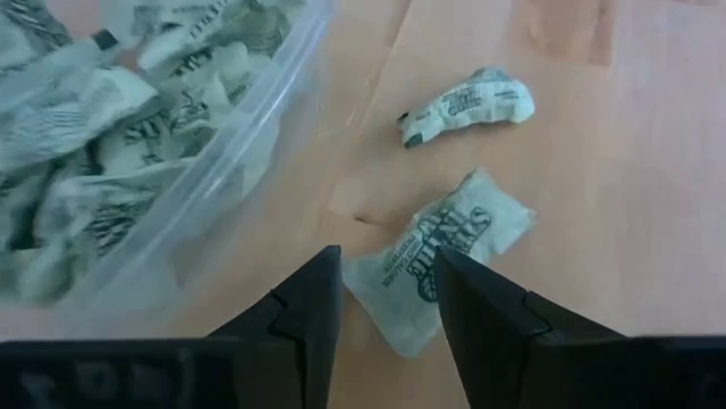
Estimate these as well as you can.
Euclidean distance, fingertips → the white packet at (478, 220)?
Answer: Looks like 2.9 cm.
